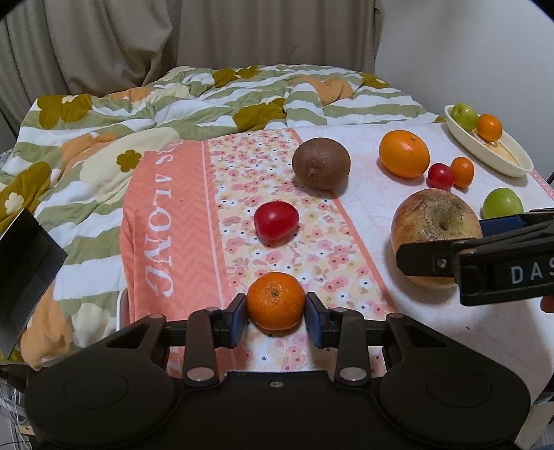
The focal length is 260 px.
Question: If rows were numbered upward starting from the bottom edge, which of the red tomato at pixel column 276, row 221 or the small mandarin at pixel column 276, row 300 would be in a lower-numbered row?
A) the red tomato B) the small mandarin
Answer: B) the small mandarin

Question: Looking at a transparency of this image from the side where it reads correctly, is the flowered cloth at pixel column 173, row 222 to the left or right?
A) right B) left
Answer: B) left

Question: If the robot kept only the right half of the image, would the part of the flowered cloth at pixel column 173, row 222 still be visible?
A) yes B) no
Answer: B) no

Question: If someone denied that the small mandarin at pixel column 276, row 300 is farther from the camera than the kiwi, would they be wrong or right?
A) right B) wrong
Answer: A) right

